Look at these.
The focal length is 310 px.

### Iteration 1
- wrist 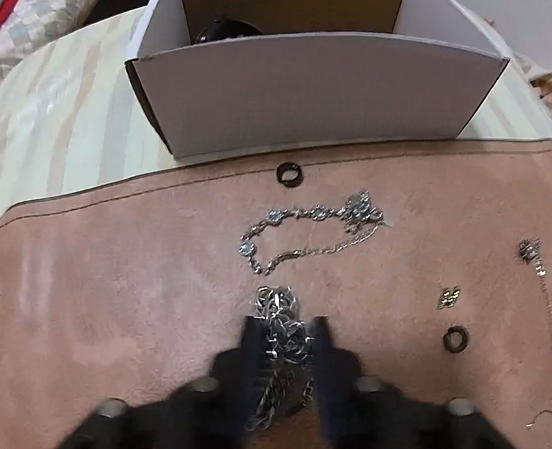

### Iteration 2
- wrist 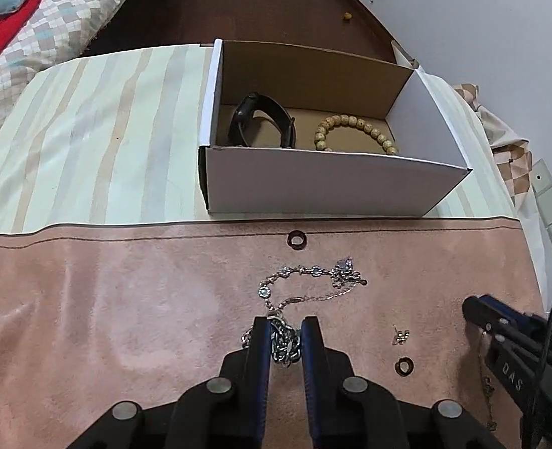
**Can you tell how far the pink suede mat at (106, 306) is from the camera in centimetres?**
16.9 cm

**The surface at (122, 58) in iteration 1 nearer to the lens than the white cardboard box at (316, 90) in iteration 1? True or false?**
false

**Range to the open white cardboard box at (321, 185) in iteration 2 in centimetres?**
18.8 cm

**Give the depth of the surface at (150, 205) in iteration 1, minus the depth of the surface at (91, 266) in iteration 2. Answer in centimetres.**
-2.9 cm

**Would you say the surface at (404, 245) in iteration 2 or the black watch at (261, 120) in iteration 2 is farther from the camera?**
the black watch at (261, 120) in iteration 2

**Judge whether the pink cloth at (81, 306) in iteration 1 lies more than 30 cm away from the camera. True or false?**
false

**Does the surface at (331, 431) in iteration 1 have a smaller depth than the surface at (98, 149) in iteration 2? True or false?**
true

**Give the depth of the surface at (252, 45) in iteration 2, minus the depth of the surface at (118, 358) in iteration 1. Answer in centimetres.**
9.3 cm

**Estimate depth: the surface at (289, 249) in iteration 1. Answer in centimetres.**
13.9 cm

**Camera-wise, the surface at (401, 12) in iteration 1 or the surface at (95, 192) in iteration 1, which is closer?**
the surface at (95, 192) in iteration 1

